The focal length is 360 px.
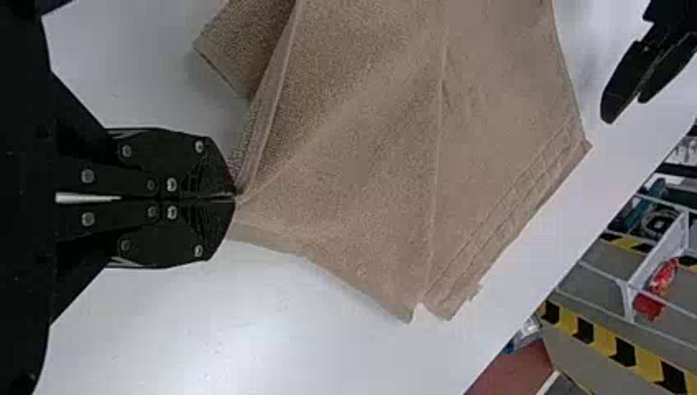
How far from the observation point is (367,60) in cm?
29.7

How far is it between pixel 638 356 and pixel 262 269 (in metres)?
2.130

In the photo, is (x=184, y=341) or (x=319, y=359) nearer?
(x=184, y=341)

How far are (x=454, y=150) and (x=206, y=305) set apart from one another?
11.19 inches

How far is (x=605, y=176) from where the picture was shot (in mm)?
572

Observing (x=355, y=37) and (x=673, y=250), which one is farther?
(x=673, y=250)

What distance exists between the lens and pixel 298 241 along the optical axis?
12.55 inches

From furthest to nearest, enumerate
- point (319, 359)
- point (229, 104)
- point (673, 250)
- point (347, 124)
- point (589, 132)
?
1. point (673, 250)
2. point (589, 132)
3. point (319, 359)
4. point (347, 124)
5. point (229, 104)

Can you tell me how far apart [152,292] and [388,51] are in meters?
0.271

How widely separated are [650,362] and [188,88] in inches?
88.09

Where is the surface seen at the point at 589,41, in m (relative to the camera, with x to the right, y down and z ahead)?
(0.310, -0.203, 0.466)

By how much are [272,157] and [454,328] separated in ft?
1.130

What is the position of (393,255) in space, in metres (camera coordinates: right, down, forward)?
(0.042, 0.063, 0.376)

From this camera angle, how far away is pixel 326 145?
0.983 feet

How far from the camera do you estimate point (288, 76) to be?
269 millimetres

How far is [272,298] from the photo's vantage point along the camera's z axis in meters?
0.323

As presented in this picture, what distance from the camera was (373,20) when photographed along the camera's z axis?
0.965ft

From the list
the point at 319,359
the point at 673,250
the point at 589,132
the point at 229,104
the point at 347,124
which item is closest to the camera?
the point at 229,104

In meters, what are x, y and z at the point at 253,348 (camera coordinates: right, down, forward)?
(-0.092, 0.139, 0.326)

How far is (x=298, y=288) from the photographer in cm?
33.5

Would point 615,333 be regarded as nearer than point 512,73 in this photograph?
No

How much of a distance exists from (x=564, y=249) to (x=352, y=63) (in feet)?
1.547

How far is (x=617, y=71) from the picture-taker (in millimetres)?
371
